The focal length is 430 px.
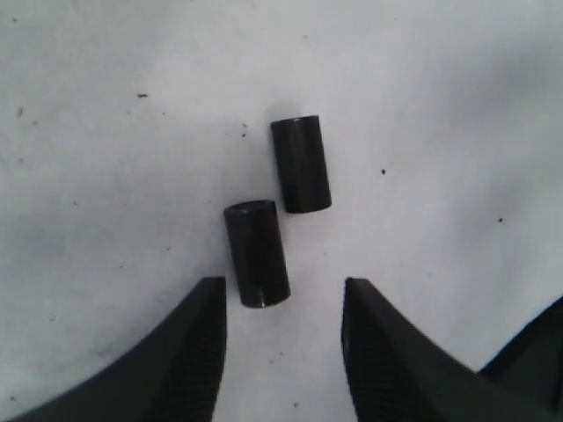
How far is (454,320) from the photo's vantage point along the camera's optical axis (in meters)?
0.223

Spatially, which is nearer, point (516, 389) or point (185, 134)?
point (185, 134)

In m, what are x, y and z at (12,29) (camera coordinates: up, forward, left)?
(0.044, 0.119, 0.073)

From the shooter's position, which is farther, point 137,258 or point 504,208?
point 504,208

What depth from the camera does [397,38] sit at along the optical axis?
19.7 cm

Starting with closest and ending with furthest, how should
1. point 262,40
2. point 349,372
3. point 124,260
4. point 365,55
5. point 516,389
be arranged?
1. point 349,372
2. point 124,260
3. point 262,40
4. point 365,55
5. point 516,389

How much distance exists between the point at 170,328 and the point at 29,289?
2.33 inches

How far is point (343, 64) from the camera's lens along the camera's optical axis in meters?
0.181

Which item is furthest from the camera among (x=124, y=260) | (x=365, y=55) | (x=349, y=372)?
(x=365, y=55)

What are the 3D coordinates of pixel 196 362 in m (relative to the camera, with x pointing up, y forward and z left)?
(-0.033, 0.085, 0.017)

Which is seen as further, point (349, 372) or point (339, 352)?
point (339, 352)

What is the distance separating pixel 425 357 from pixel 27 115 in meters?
0.117

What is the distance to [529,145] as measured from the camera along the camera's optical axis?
0.255m

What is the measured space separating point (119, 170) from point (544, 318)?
25.1cm

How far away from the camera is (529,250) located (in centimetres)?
25.7

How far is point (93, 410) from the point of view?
61mm

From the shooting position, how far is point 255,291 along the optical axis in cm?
14.3

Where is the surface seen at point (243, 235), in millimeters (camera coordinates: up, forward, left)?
(-14, 141, 13)

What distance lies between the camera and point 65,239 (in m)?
0.127

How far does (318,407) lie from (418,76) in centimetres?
15.3

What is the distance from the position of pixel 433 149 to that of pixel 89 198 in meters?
0.155

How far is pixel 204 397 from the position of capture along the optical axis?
0.093 metres
